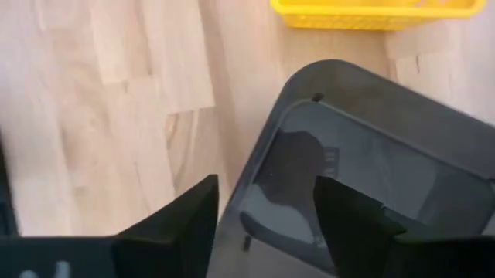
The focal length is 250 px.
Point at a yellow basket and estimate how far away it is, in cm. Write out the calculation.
Pixel: (366, 15)
Edges: (281, 15), (471, 15)
Apparent span = 471 - 281 = 190 px
Physical span ≈ 9.9 cm
Distance from the camera = focal length * physical span / apparent span = 250 * 9.9 / 190 = 13.0 cm
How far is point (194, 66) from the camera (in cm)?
20.0
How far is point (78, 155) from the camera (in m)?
0.210
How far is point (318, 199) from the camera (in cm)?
10.0
